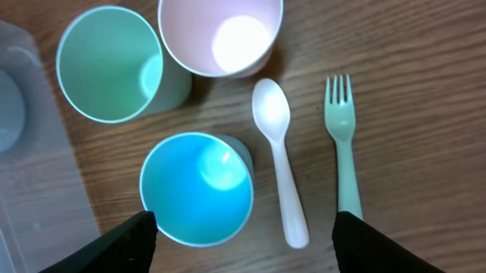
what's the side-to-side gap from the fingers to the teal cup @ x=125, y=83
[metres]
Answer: left: 0.106 metres
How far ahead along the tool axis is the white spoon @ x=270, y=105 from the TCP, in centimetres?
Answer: 13.8 centimetres
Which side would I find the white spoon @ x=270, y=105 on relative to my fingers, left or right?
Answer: right
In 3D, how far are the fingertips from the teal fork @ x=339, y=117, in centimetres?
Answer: 15.4 centimetres
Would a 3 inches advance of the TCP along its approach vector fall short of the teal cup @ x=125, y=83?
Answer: yes
